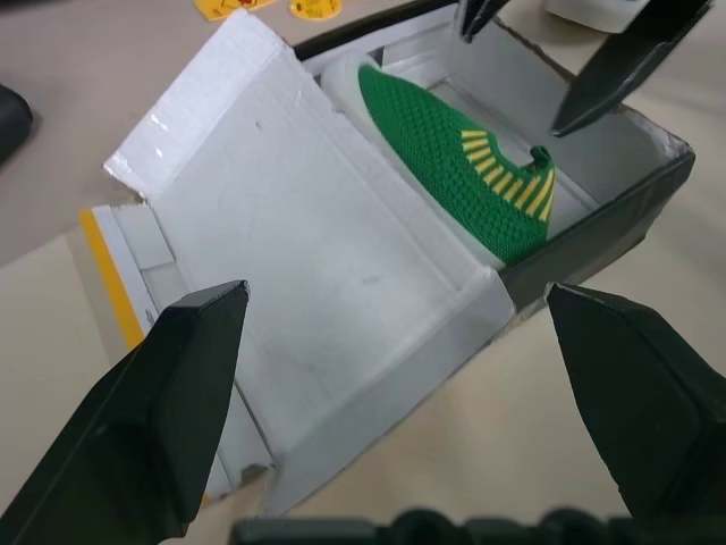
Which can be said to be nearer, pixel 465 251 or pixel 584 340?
pixel 584 340

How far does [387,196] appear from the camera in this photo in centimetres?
18.5

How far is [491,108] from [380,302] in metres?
0.187

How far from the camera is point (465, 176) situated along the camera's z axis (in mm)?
193

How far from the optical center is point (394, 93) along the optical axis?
21.5cm

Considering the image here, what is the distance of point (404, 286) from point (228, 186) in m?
0.111

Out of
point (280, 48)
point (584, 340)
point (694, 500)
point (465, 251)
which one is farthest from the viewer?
point (280, 48)

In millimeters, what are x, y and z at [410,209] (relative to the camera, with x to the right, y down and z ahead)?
(19, -26, 179)

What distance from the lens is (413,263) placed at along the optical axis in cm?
17.2

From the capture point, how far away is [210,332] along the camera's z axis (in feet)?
0.259

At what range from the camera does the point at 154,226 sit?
0.242 m

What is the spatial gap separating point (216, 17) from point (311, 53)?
0.656 feet

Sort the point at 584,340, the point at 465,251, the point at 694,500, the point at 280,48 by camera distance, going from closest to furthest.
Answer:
the point at 694,500 → the point at 584,340 → the point at 465,251 → the point at 280,48

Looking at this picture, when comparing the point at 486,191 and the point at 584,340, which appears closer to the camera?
the point at 584,340

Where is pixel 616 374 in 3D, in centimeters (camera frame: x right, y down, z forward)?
(4.4, 1.7, 7.7)

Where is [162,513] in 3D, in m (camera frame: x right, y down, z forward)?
(-0.030, 0.036, 0.066)

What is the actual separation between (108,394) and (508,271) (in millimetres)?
137

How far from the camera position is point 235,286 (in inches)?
3.95

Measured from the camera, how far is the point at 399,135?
208 mm

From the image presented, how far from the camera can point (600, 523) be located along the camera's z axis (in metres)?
0.053

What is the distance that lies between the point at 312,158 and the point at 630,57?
5.21 inches

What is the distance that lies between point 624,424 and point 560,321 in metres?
0.029

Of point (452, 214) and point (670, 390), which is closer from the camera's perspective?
point (670, 390)
